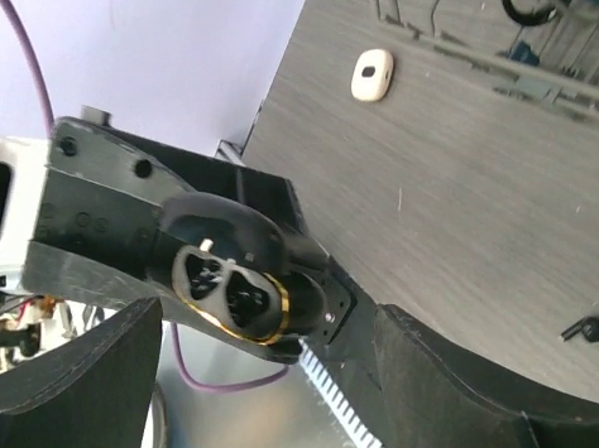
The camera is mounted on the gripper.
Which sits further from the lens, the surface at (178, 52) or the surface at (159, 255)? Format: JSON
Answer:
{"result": "surface at (178, 52)"}
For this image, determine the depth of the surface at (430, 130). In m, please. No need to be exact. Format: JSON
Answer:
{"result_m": 0.48}
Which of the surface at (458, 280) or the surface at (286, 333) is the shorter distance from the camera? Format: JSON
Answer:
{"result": "surface at (286, 333)"}
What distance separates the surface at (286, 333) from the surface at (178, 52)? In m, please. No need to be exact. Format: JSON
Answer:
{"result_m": 0.65}
